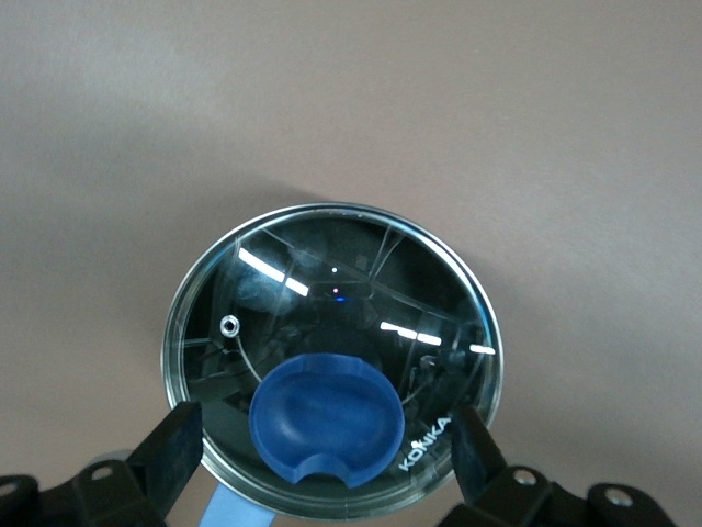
Prompt: Give a pixel on a blue knob, and its distance along the optical axis in inches.
Response: (x=324, y=408), 6.7 inches

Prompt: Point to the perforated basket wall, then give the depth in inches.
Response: I can't find the perforated basket wall in this picture.

